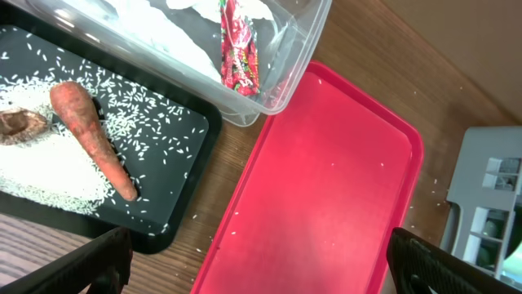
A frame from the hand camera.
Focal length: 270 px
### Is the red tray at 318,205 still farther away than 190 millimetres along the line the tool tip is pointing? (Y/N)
Y

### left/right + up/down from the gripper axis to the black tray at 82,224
To center the black tray at 82,224 on the tool axis, the gripper moves 200 millimetres to the left and 134 millimetres down.

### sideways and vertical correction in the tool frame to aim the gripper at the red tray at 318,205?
To center the red tray at 318,205 on the tool axis, the gripper moves 89 millimetres to the right and 189 millimetres down.

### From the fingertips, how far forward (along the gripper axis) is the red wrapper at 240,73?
Roughly 295 millimetres ahead of the tips.

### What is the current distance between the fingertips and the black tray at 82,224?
The fingertips are 286 millimetres from the black tray at 82,224.

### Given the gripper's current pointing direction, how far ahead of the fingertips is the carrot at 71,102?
Still 192 millimetres.

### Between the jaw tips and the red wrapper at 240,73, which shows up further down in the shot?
In the shot, the jaw tips appear further down.

